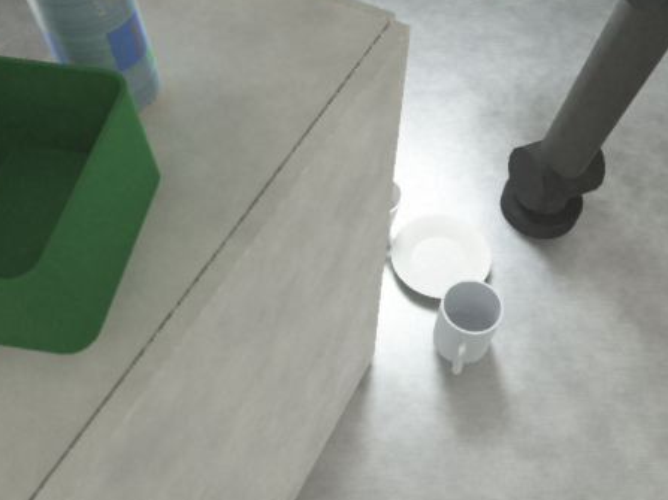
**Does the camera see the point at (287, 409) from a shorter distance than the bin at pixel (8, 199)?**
No.

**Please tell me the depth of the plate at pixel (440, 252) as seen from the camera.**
Maybe 100.6 cm.

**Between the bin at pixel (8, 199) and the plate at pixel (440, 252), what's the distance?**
Straight line: 72.7 cm.

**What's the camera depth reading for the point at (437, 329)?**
I'd estimate 89.2 cm.

